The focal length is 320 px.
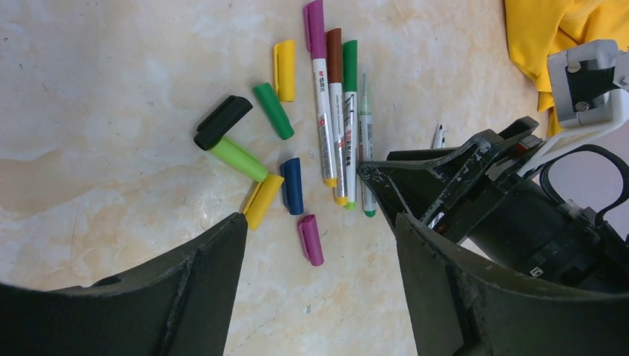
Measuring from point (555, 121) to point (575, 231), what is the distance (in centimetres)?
59.9

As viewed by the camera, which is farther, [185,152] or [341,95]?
[341,95]

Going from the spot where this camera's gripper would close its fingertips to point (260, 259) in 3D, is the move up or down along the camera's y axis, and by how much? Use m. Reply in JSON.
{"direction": "down", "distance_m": 0.040}

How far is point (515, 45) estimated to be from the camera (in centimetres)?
48.4

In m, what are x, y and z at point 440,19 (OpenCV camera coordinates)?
(0.137, -0.180, 0.361)

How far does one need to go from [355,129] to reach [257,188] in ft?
0.334

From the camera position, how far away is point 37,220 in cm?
14.9

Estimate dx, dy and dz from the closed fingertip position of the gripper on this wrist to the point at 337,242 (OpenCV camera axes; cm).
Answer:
(1.5, 3.7, 13.2)

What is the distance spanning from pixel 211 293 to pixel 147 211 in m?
0.102

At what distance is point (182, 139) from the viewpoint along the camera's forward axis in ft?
0.619

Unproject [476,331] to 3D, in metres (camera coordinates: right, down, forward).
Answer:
(0.035, 0.035, 0.072)

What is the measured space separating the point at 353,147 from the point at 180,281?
20.8 cm

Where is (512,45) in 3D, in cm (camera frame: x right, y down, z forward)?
(29.6, -20.4, 48.8)

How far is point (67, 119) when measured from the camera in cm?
15.3

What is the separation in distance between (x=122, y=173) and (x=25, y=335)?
0.146 meters

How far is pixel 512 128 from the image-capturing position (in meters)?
0.223

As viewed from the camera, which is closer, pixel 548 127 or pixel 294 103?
pixel 294 103

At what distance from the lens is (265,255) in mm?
234

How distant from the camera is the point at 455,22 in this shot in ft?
1.263

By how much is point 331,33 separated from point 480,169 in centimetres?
14.8

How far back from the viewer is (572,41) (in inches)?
19.32

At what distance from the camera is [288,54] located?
0.722ft

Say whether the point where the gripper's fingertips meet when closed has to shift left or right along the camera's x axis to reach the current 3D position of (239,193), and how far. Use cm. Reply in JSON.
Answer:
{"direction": "left", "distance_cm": 5.4}

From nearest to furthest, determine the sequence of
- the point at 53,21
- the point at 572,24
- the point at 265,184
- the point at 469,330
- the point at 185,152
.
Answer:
the point at 469,330 → the point at 53,21 → the point at 185,152 → the point at 265,184 → the point at 572,24

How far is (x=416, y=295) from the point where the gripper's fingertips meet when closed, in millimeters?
54

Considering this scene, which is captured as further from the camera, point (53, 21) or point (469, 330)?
point (53, 21)

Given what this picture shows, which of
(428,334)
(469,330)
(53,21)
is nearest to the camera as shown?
(469,330)
